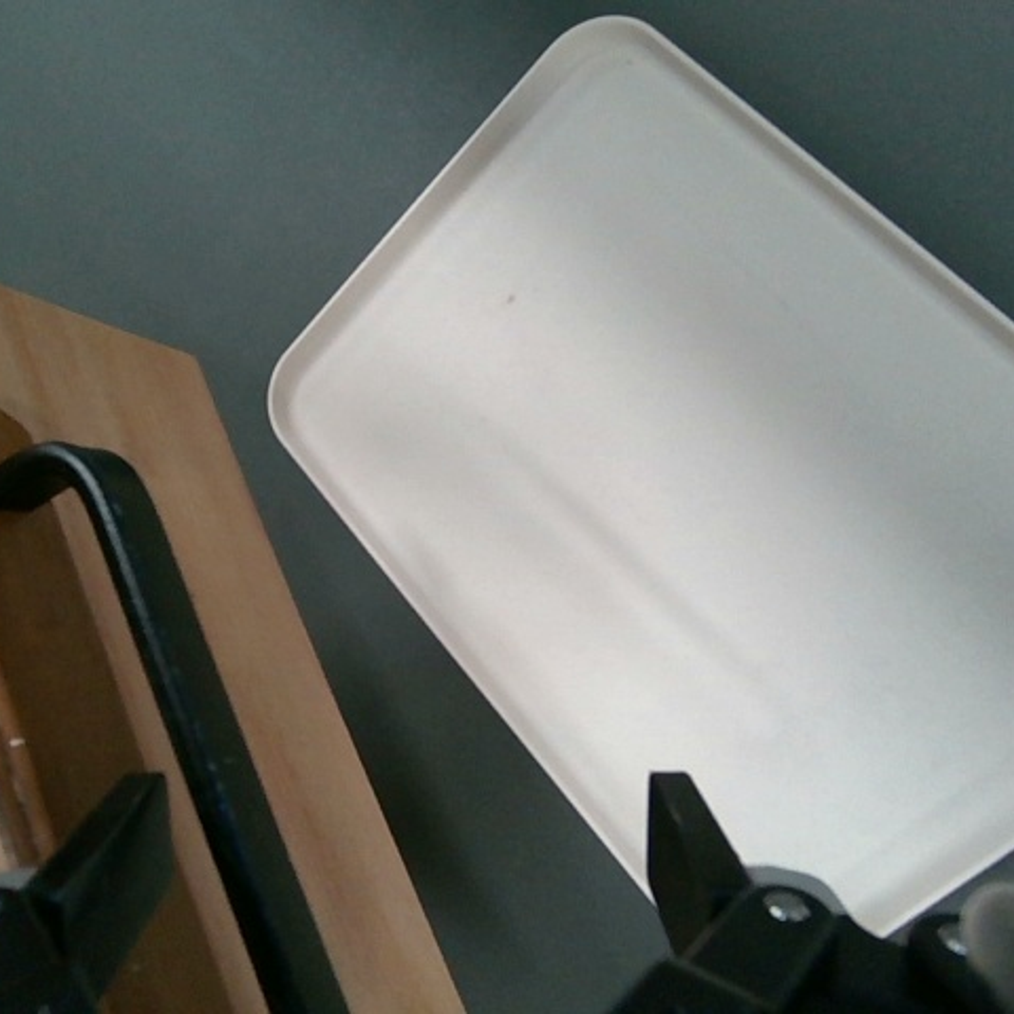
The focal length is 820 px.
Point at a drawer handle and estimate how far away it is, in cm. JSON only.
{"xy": [170, 677], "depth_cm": 14.2}
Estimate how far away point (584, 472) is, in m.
0.378
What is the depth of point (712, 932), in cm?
9.2
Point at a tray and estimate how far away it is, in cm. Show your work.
Pixel: (717, 486)
Opposite edges: (536, 757), (951, 275)
Span in pixels = sqrt((951 - 536)^2 + (757 - 275)^2) = 636 px
Physical span: about 26.9 cm
Distance from the camera = focal length * physical span / span in pixels = 820 * 26.9 / 636 = 34.7 cm
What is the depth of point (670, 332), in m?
0.364
